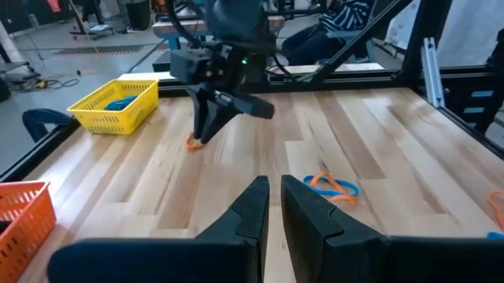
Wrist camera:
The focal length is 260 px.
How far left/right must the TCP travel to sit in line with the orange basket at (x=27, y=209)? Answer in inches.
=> left by 9.7in
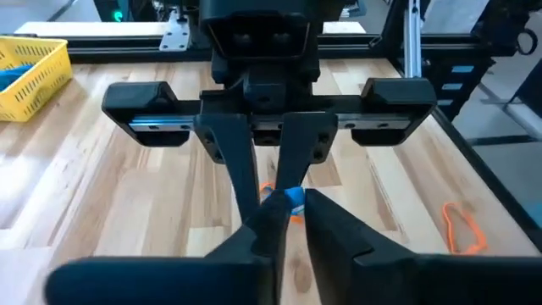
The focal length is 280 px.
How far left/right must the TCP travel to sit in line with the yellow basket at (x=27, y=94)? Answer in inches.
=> left by 13.8in
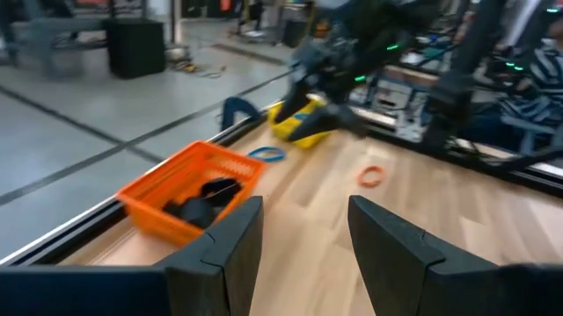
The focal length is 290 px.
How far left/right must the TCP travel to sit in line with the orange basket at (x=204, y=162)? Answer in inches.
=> left by 5.0in
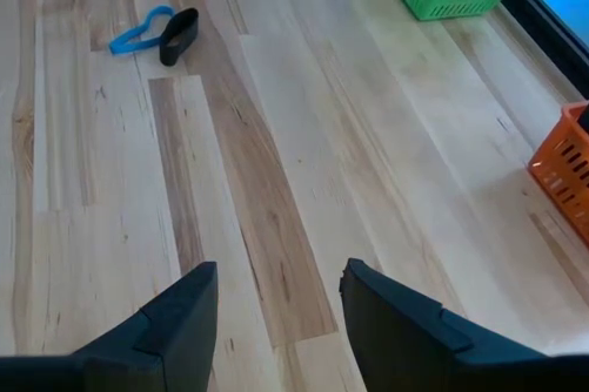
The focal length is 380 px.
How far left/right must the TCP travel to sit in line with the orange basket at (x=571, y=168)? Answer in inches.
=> right by 8.9in
